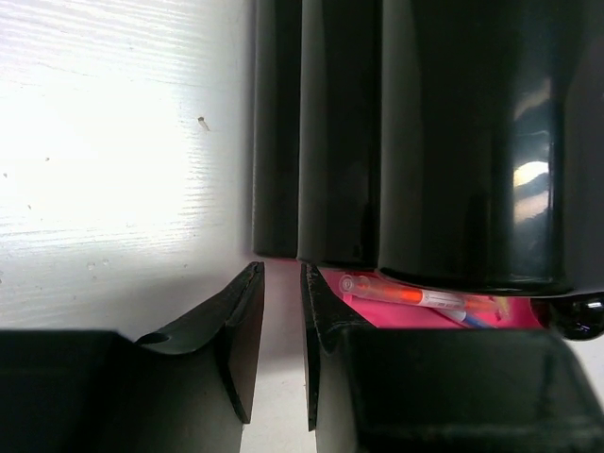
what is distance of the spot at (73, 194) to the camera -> ~0.203 metres.
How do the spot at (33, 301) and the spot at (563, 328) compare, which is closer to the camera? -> The spot at (563, 328).
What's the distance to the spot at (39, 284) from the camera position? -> ~0.196 metres.
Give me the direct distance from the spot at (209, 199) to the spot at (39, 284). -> ~0.104 metres.
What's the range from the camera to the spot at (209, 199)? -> ~0.238 metres.
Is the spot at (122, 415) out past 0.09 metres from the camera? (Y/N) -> N.
